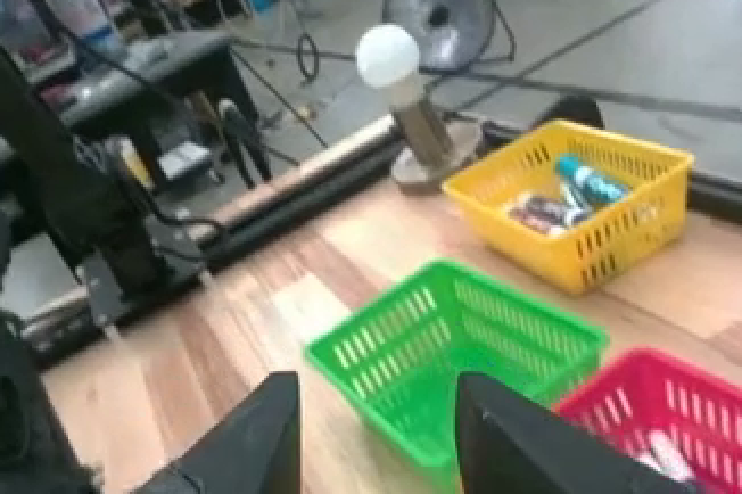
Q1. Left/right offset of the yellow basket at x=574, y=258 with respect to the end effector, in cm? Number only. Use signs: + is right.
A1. 15.5

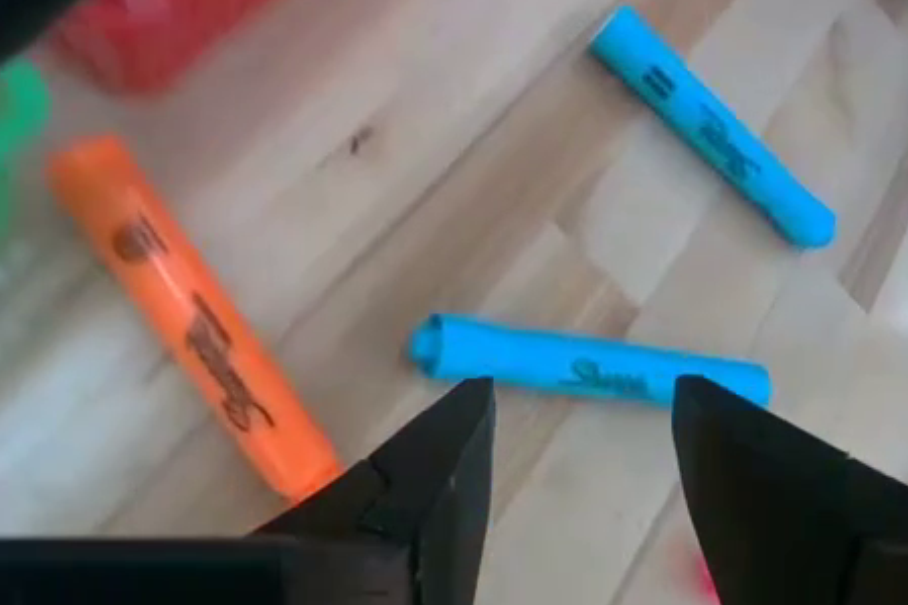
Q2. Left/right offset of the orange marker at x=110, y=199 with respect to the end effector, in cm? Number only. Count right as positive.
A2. -10.4

